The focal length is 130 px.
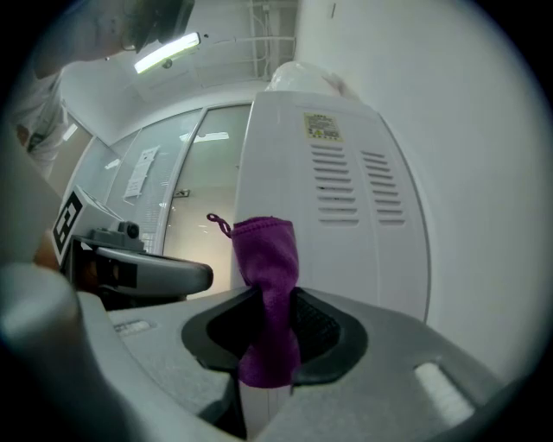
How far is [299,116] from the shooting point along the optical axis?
0.19 meters

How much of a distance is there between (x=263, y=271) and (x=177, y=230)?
3.796 feet

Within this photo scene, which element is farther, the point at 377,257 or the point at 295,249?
the point at 377,257

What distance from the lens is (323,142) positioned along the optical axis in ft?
0.56

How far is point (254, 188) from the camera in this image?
0.15 meters

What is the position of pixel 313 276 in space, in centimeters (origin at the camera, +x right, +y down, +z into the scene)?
(3.7, 5.7, 12.6)

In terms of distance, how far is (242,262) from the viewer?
4.14 inches

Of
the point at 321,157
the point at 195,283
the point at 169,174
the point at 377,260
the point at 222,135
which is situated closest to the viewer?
the point at 195,283

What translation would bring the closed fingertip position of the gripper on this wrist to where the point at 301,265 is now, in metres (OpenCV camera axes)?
(0.033, -0.008, 0.022)

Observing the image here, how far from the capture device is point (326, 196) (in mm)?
150

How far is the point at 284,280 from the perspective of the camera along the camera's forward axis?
0.320 feet

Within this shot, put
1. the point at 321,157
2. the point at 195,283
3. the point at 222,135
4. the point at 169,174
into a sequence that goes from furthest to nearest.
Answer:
the point at 222,135
the point at 169,174
the point at 321,157
the point at 195,283

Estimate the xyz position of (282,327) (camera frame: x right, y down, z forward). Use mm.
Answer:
(5, 87, 90)

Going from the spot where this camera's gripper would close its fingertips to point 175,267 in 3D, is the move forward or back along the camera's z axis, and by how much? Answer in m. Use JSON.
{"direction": "back", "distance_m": 0.025}

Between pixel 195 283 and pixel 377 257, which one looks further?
pixel 377 257

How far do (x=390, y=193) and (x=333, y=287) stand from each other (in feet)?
0.51

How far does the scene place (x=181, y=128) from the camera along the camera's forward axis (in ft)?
4.21

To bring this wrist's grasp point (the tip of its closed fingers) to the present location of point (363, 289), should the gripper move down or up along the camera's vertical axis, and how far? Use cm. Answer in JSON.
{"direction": "down", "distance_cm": 2.4}

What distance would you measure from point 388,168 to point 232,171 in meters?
1.16

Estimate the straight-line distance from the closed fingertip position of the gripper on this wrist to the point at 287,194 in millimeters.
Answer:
96

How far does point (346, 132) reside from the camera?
0.592ft

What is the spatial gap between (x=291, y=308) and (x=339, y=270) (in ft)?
0.22

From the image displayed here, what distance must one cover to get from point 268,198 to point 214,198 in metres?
1.02

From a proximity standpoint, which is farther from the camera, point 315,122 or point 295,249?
point 315,122

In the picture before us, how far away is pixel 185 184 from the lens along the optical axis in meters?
1.05

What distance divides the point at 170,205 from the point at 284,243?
1.32 metres

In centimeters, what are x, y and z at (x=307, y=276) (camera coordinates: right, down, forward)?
(3.1, 5.7, 12.6)
